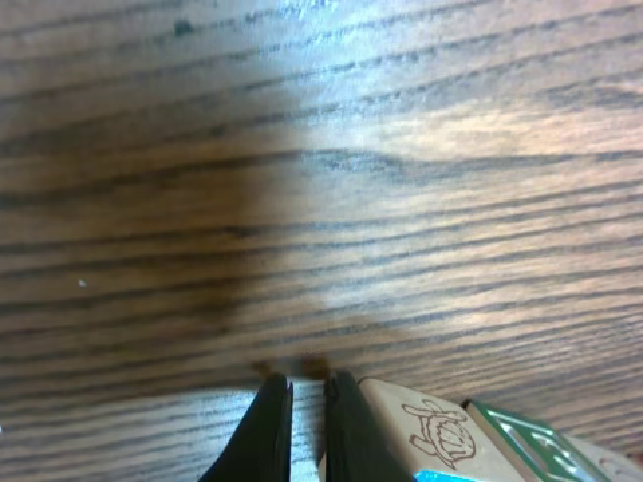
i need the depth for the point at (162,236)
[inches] ~3.4 inches
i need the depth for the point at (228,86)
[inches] ~3.3 inches
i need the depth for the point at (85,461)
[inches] ~3.8 inches
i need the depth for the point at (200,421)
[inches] ~3.9 inches
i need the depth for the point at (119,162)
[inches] ~3.2 inches
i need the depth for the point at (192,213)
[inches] ~3.4 inches
